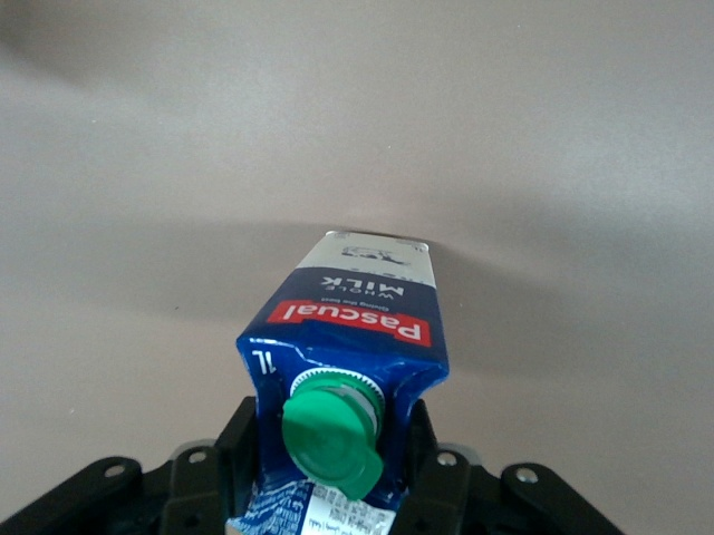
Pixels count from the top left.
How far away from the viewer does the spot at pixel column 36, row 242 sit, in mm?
363 millimetres

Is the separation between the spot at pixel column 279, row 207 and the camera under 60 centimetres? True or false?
True

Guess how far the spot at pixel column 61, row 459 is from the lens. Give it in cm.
41.9 centimetres

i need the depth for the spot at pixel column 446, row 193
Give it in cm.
33.6 centimetres

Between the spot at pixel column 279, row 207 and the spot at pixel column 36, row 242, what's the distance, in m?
0.212 metres

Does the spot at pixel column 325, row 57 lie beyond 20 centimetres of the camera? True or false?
True

